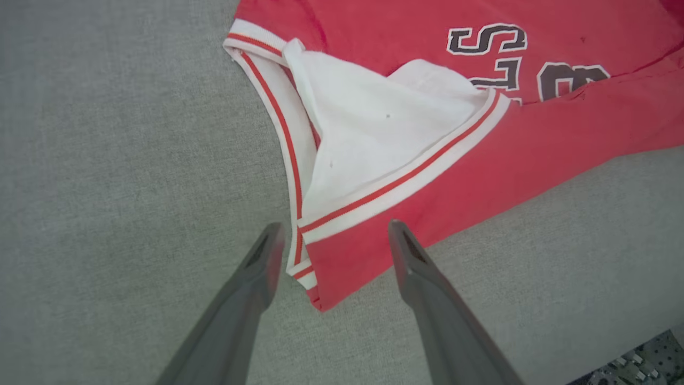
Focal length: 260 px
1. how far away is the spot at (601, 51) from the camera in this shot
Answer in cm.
22.0 centimeters.
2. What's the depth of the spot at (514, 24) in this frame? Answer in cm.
20.7 centimeters.
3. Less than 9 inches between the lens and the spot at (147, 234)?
Yes.
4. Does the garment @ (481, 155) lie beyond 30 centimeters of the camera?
No.
